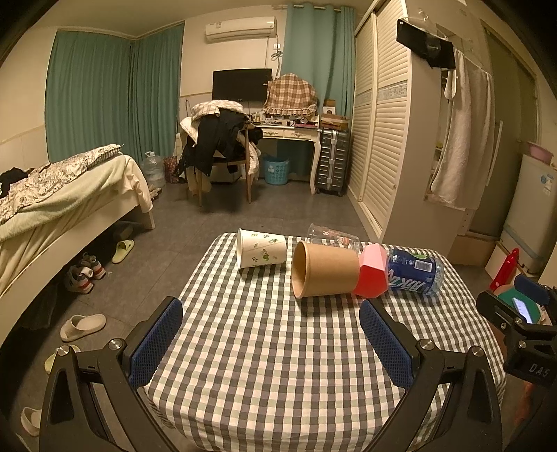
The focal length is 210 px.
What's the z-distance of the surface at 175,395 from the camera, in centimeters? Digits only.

17.8

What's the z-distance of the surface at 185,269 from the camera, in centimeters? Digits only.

113.6

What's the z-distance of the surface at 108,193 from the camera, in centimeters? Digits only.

96.1

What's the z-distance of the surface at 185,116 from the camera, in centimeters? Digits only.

243.7

